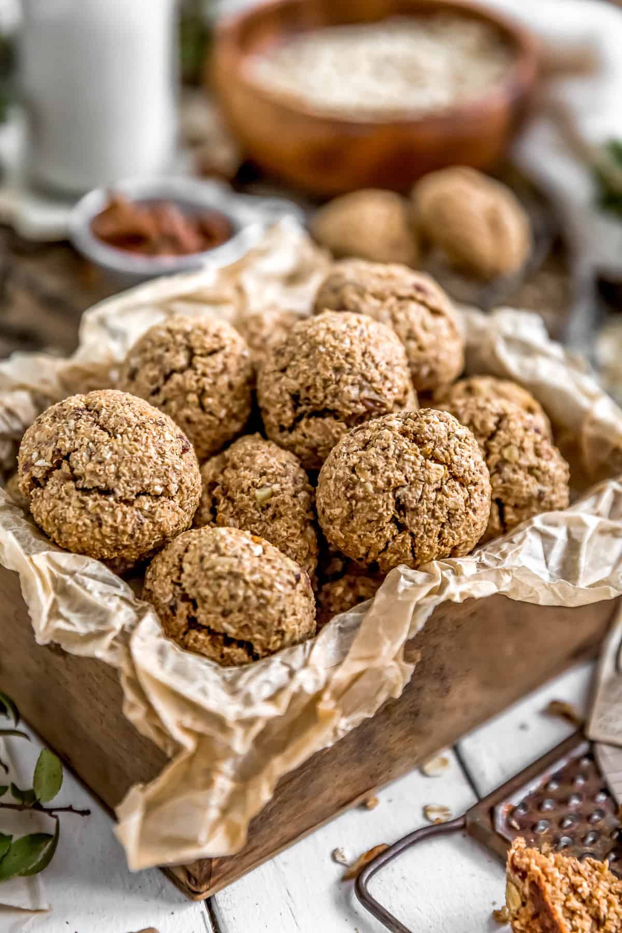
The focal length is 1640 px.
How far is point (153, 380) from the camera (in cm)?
49.5
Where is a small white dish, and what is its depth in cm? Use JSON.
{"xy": [188, 201], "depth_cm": 69.8}
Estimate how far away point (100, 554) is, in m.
0.461
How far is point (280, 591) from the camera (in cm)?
44.7
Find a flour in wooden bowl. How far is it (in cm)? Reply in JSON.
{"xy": [386, 66], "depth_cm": 77.3}
